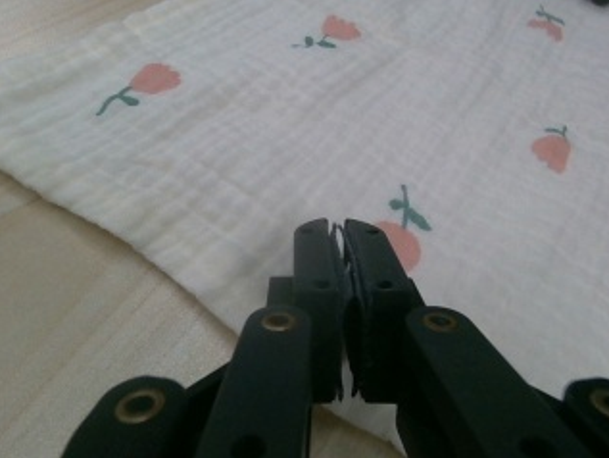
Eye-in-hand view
If I'm looking through this camera, how far away is the cloth near (465, 114)? Give it in cm.
=> 16.0
i need the depth for the surface at (458, 301)
Give it in cm.
=> 11.0
With the surface at (433, 314) as zero, what's the depth of the surface at (227, 245)? Give it in cm.
=> 4.6
depth of the surface at (283, 110)
Give it in cm.
=> 14.4
Camera-wise, the surface at (260, 70) or the surface at (302, 193), which is closer?
=> surface at (302, 193)
What distance is the surface at (517, 278) from the camera at? Give it in cm.
=> 12.9
